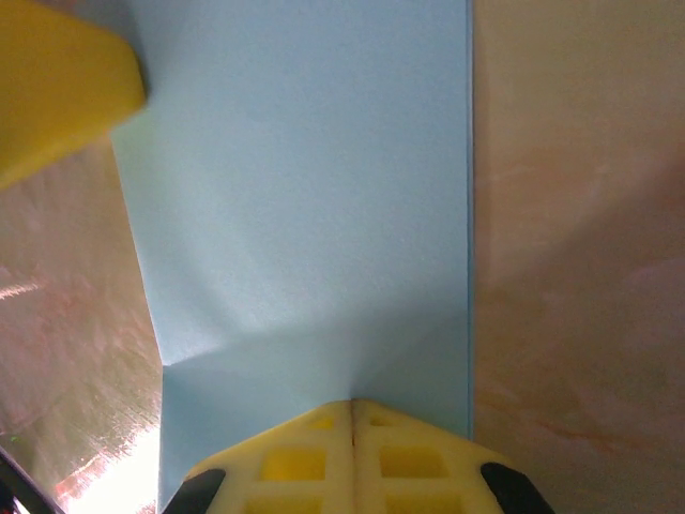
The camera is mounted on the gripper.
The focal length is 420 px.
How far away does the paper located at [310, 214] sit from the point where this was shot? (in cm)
8.4
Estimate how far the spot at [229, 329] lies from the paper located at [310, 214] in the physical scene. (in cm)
4.6
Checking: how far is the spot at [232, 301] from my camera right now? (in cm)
10.7
